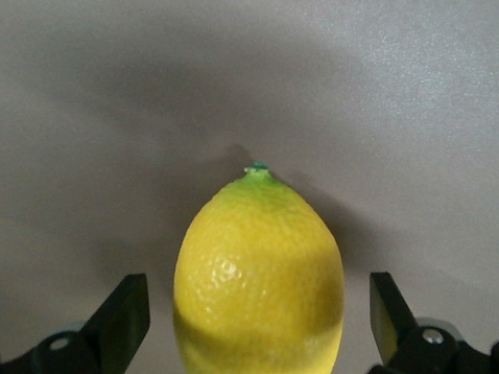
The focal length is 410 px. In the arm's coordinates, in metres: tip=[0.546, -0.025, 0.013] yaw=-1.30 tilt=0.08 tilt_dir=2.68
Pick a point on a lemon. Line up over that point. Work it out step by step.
Lemon: pixel (260, 284)
Where the gripper would land: (260, 281)
Offset right in the image ≈ 0.005 m
Offset up in the image ≈ 0.021 m
Image right, in the arm's axes = (cos(yaw), sin(yaw)) = (cos(-1.30), sin(-1.30)) = (0.267, -0.964)
Image up, in the arm's axes = (-sin(yaw), cos(yaw)) = (0.964, 0.267)
Move = offset right · image right + offset up · image up = 0.005 · (0.267, -0.964) + 0.021 · (0.964, 0.267) = (0.022, 0.001) m
New position = tip + move = (0.546, -0.025) + (0.022, 0.001) = (0.568, -0.024) m
Distance to move = √(0.022² + 0.001²) = 0.022 m
Lined up to begin with (within 0.02 m)? 0.022 ≥ 0.02, so no
